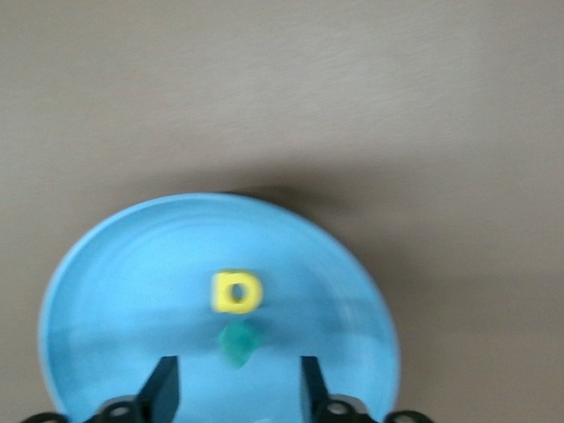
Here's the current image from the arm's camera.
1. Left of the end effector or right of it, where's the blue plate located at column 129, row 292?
Left.
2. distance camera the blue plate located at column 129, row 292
About 21.6 cm.
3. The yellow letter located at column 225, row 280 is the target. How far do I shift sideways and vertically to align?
Left 0.9 cm, up 3.3 cm.
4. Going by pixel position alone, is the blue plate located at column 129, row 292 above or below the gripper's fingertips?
Above.
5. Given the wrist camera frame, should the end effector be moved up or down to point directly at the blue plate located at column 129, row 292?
Up.
